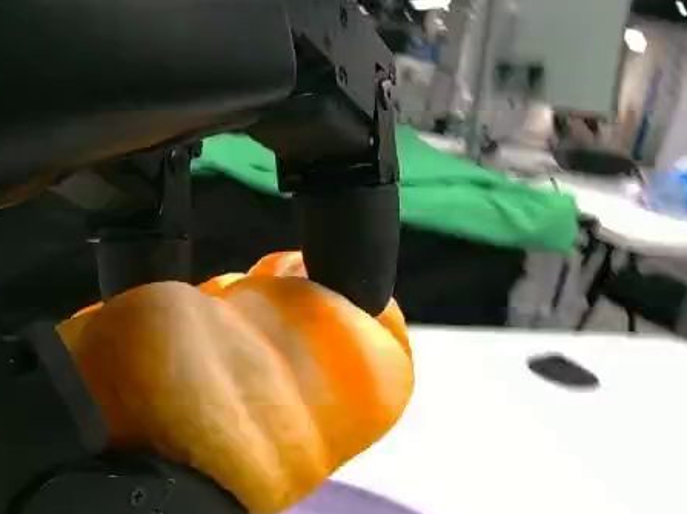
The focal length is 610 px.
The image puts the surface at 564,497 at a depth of 343 millimetres.
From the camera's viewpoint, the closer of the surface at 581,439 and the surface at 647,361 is the surface at 581,439.
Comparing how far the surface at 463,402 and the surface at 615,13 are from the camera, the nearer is the surface at 463,402.
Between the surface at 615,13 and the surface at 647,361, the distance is 705 millimetres.
